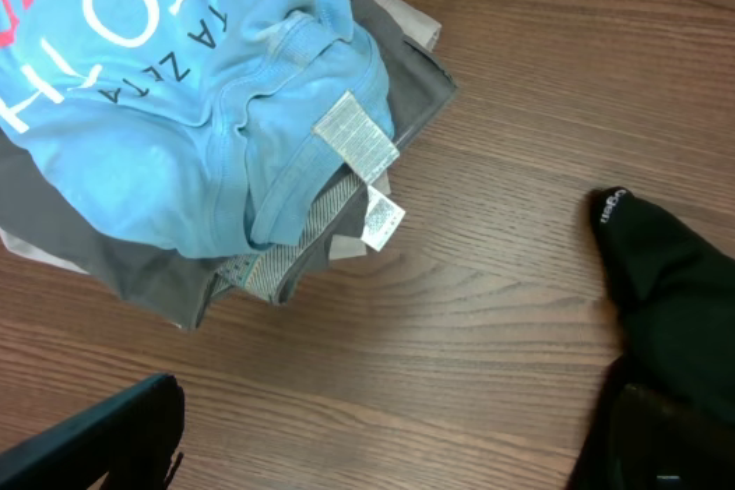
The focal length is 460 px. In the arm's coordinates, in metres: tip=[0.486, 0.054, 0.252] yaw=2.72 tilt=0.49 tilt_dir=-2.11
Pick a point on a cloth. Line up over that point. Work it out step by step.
Cloth: pixel (171, 145)
Where the gripper would land: (378, 292)
Gap right in the picture ~ -0.115 m
Gap up in the picture ~ 0.087 m
Picture right, in the arm's axes = (cos(yaw), sin(yaw)) = (cos(2.72), sin(2.72)) = (-0.912, 0.409)
Picture up, in the arm's axes = (-sin(yaw), cos(yaw)) = (-0.409, -0.912)
Move = gap right * picture right + gap up * picture up = -0.115 * (-0.912, 0.409) + 0.087 * (-0.409, -0.912) = (0.069, -0.126) m
Goal = tip + move = (0.486, 0.054) + (0.069, -0.126) = (0.555, -0.072) m
Distance to move = sqrt(0.069**2 + (-0.126)**2) = 0.144 m
Lined up before moving (within 0.02 m)? 0.144 >= 0.02, so no
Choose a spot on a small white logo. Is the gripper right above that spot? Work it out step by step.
Small white logo: pixel (612, 201)
Where the gripper would land: (378, 292)
Gap right in the picture ~ 0.165 m
Gap up in the picture ~ 0.070 m
Picture right, in the arm's axes = (cos(yaw), sin(yaw)) = (cos(2.72), sin(2.72)) = (-0.912, 0.409)
Picture up, in the arm's axes = (-sin(yaw), cos(yaw)) = (-0.409, -0.912)
Move = gap right * picture right + gap up * picture up = 0.165 * (-0.912, 0.409) + 0.070 * (-0.409, -0.912) = (-0.179, 0.004) m
Goal = tip + move = (0.486, 0.054) + (-0.179, 0.004) = (0.307, 0.058) m
Distance to move = sqrt((-0.179)**2 + 0.004**2) = 0.179 m
Lined up (within 0.02 m)? 0.179 >= 0.02, so no
